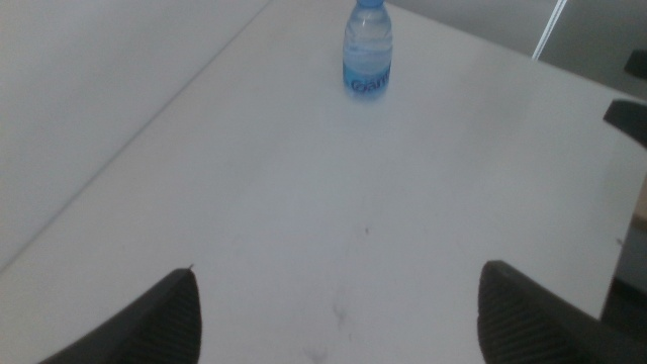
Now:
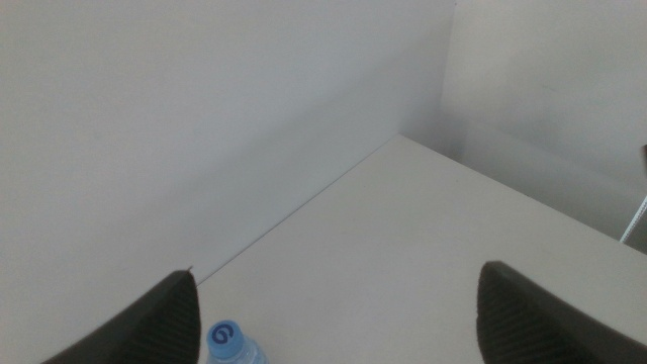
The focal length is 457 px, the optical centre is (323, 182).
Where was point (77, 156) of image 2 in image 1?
out of view
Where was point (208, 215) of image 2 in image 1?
[95, 89]
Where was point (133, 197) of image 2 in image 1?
out of view
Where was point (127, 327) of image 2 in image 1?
on the gripper
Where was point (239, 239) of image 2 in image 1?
[140, 113]
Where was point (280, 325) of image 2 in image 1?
[203, 192]
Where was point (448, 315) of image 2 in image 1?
[368, 155]
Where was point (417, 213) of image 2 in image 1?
[330, 59]
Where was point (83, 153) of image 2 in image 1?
out of view
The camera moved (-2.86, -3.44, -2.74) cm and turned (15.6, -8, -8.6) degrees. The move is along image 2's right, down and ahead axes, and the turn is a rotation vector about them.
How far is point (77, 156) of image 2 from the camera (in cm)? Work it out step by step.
In image 1: out of view, so can't triangulate
Estimated depth ≈ 45.2 cm
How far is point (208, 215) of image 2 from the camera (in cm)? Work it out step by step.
In image 1: (95, 89)
Lens distortion: small
Corrected for the turn = (95, 89) rotated by (-15.6, 8, 8.6) degrees = (181, 190)
Parallax in x = 181 − 208 = -27 px
Pixels from centre = 181 − 323 = -142 px
Depth = (focal length × move right − pixels from centre × move ahead) / parallax = (457 × (-2.86) − (-142) × (-2.74)) / (-27) = (-1307.02 − 389.08) / (-27) = -1696.1 / (-27) = 62.8 cm
